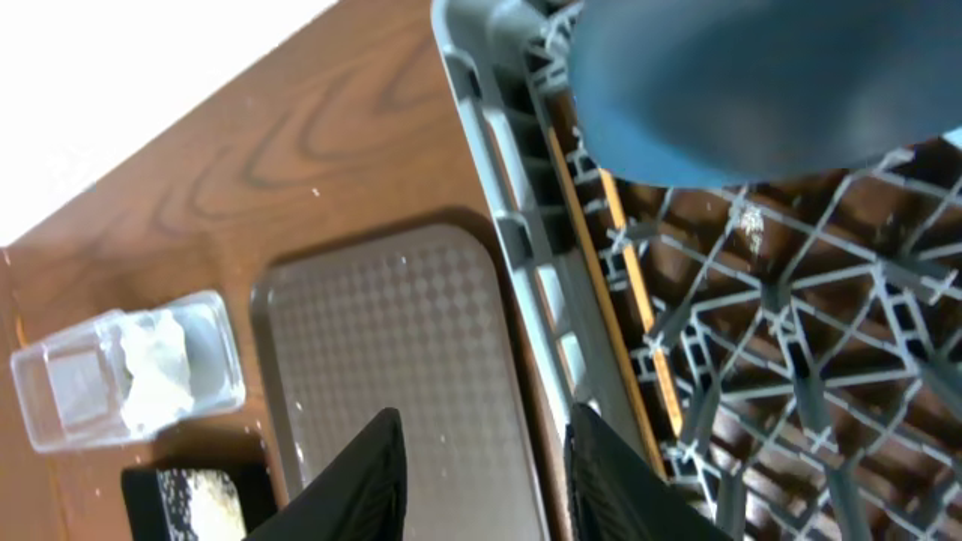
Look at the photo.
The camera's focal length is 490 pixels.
If the hand keeps moving straight where it points, how far until the fingertips are level with the plate located at (722,90)? Answer in cm. A rough figure will do.
11 cm
Which way is the plate located at (722,90) from the fingertips, left or right, and how far? Answer in cm. A rough figure will do.
right 9 cm
Vertically, in the tool's frame, how far is it from the tool tip's line to the plate located at (722,90)? Answer in cm. A rough figure will do.
up 6 cm
